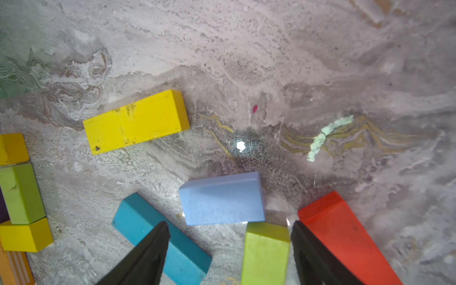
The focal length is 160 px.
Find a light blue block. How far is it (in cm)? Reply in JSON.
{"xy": [224, 199], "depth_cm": 11.3}
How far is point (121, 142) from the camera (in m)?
0.127
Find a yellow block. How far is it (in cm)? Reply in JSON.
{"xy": [152, 118], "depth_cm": 11.8}
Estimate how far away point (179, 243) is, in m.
0.134
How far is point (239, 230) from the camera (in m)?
0.131
